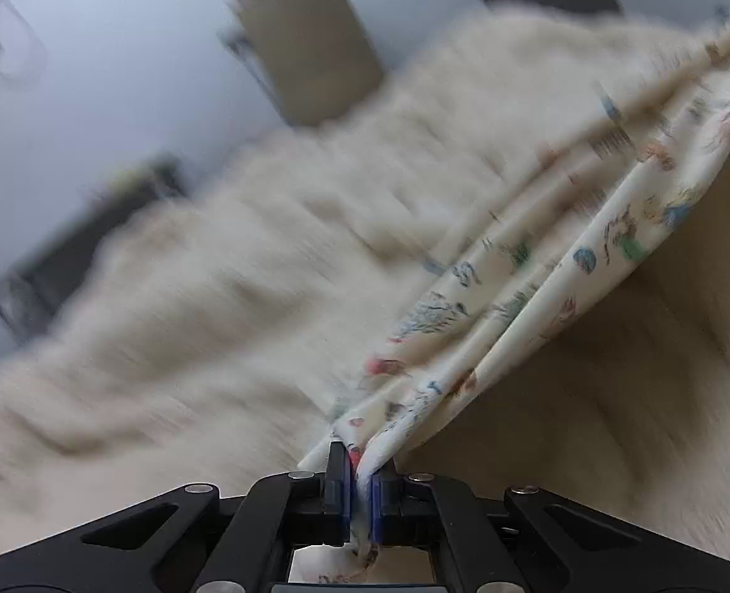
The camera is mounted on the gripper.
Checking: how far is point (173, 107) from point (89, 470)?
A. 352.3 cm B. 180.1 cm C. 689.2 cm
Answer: B
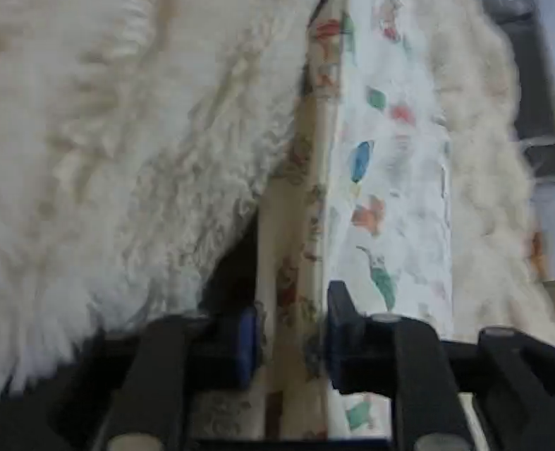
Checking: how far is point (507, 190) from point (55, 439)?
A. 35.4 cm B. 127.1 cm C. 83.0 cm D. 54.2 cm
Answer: B
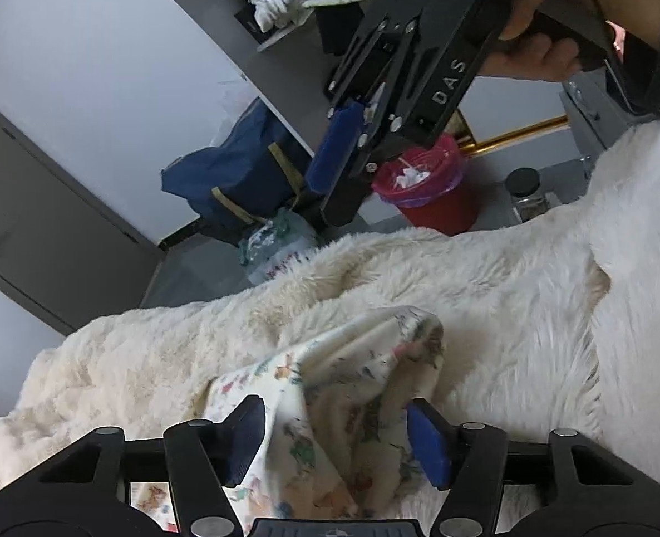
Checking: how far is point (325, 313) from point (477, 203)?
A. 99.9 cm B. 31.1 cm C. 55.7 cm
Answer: A
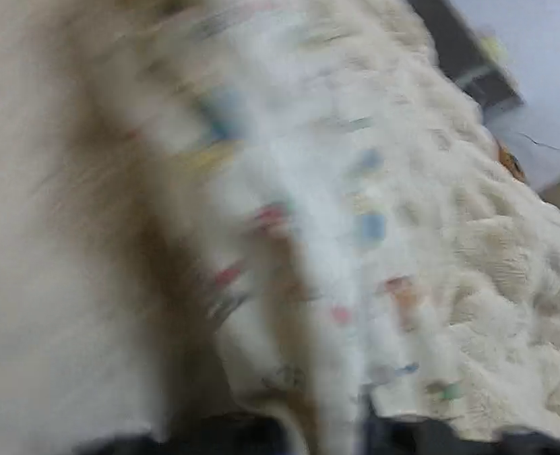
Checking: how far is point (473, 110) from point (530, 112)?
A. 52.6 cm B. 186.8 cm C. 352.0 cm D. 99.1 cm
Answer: D
